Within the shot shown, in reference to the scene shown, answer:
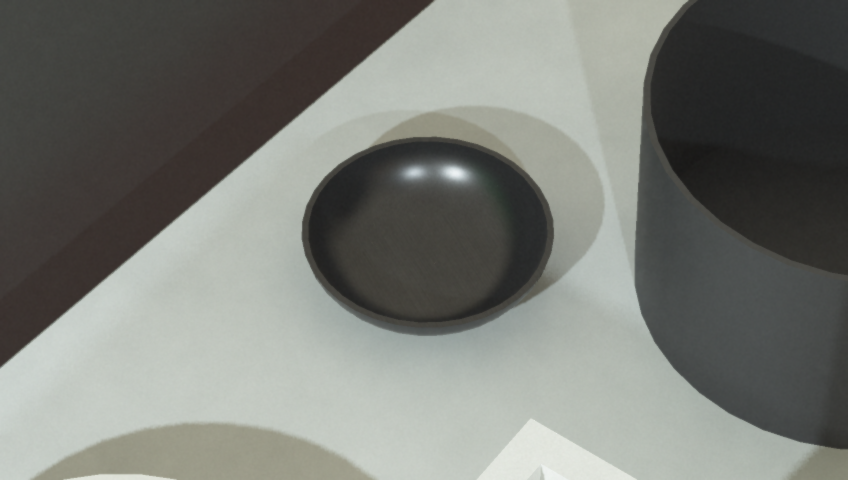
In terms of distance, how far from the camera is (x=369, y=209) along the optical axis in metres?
1.206

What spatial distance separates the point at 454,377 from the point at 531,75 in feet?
0.626

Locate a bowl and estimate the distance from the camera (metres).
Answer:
(427,235), 1.202 metres

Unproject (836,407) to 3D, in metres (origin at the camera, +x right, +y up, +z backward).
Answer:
(0.175, -0.071, -1.105)

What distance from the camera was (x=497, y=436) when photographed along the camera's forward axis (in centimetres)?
113.2

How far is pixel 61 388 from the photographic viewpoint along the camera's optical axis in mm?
1150

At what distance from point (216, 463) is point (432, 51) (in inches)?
10.52

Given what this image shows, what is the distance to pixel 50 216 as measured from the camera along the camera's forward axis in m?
1.241

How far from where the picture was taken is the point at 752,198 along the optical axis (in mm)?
1217

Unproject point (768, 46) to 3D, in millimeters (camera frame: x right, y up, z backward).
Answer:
(159, 90, -1202)

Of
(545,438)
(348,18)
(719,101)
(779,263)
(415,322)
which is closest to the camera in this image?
(545,438)

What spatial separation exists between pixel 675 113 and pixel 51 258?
312 millimetres

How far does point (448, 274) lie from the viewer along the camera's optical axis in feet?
3.894

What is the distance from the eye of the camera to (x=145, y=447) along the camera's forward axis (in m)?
1.129

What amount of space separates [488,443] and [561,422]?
34 mm

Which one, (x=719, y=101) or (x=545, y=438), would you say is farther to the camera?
(x=719, y=101)

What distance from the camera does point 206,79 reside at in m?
1.291
